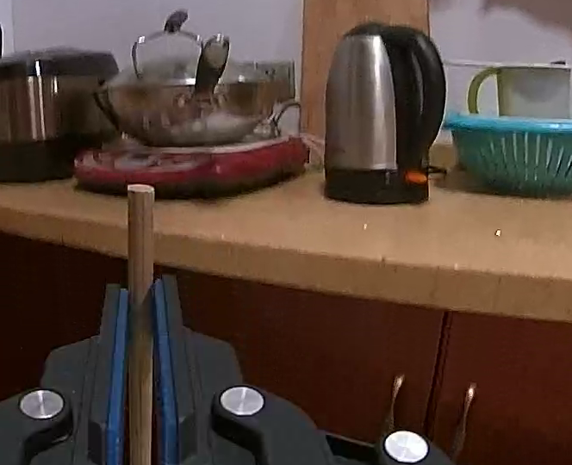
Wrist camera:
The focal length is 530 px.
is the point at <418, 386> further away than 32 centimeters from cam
Yes
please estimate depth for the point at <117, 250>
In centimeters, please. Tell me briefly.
59.3 centimeters, roughly.
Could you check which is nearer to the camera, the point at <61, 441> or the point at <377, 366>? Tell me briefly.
The closer one is the point at <61, 441>.
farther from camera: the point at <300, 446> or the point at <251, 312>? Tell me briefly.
It's the point at <251, 312>.
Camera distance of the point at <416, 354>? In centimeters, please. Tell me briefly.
Close to 48.9 centimeters.
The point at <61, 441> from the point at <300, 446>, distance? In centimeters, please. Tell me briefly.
3.7 centimeters or so.
